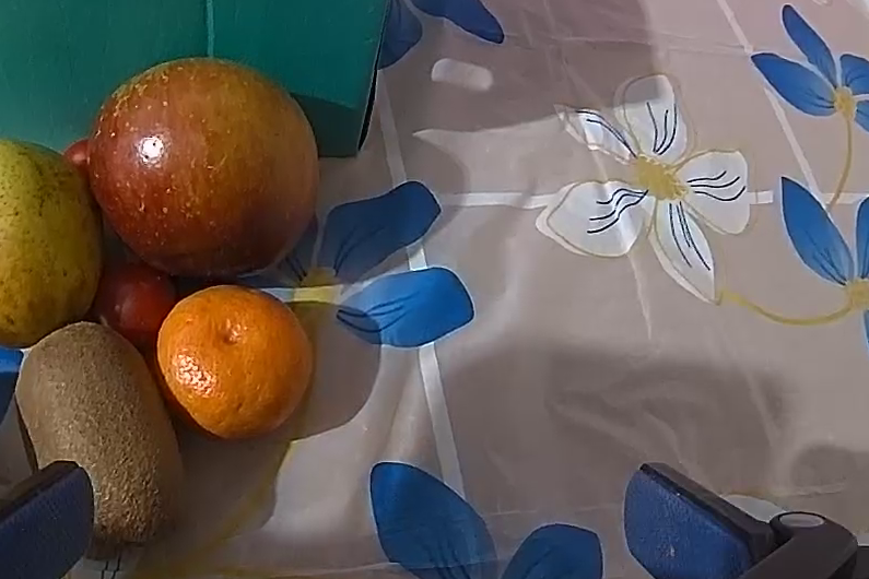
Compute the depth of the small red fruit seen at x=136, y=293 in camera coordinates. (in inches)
9.3 in

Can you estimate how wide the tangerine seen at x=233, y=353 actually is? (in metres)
0.044 m

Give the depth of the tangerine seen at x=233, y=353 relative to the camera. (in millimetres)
220 mm

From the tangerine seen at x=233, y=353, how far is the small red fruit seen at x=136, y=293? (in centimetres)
4.0 cm

